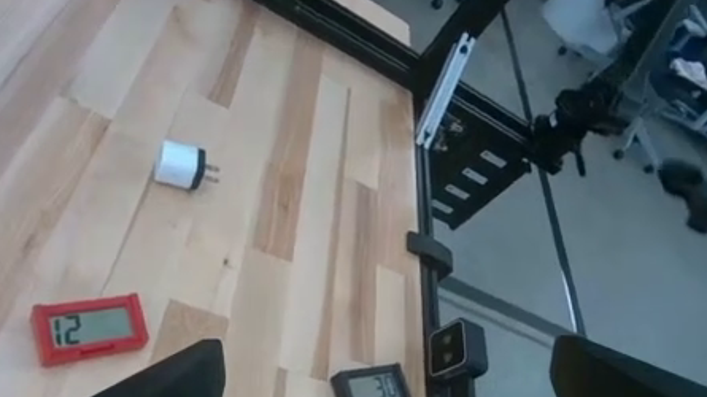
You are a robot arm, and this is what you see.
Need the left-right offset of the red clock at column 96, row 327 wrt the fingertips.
To be in line with the red clock at column 96, row 327, the fingertips should slide 172mm to the left.
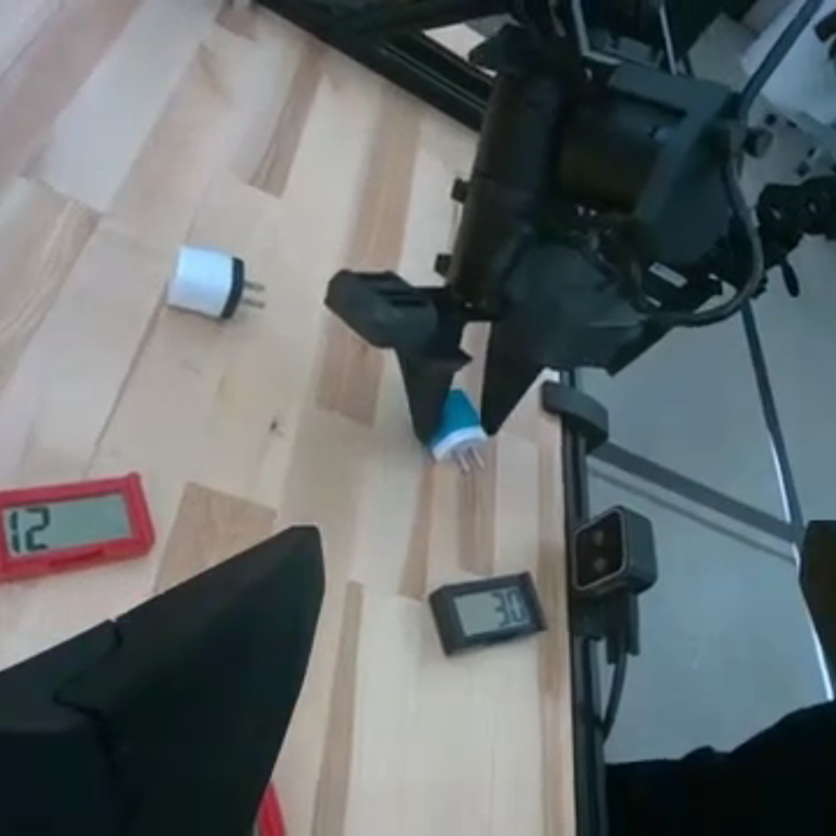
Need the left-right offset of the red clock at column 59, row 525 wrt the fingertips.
To be in line with the red clock at column 59, row 525, the fingertips should slide 199mm to the left.
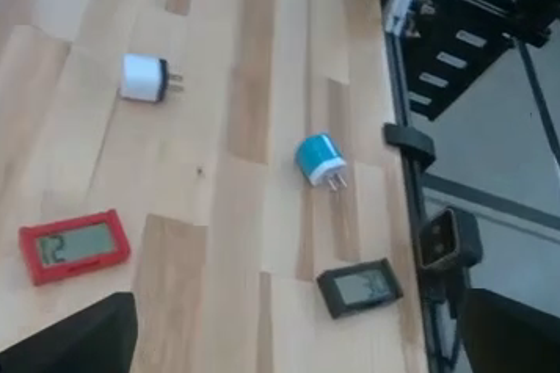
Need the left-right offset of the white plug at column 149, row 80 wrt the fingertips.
To be in line with the white plug at column 149, row 80, the fingertips should slide 99mm to the left.
